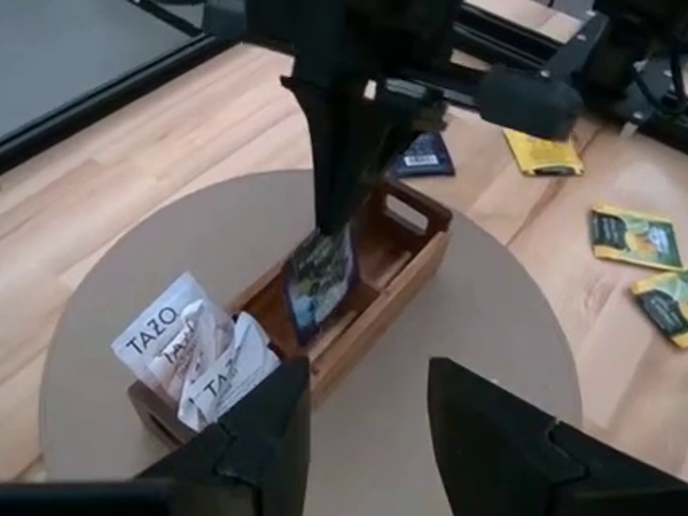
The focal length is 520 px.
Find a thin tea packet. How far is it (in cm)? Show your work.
Pixel: (632, 235)
Endpoints: (591, 229), (675, 244)
Span in the image = √((675 − 591)² + (244 − 229)²) = 85 px
Actual span ≈ 7.6 cm
Distance from the camera = focal length × actual span / span in the image = 520 × 7.6 / 85 = 46.5 cm
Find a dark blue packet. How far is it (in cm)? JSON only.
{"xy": [425, 161], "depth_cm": 50.3}
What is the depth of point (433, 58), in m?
0.228
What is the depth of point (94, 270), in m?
0.407
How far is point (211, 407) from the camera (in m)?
0.275
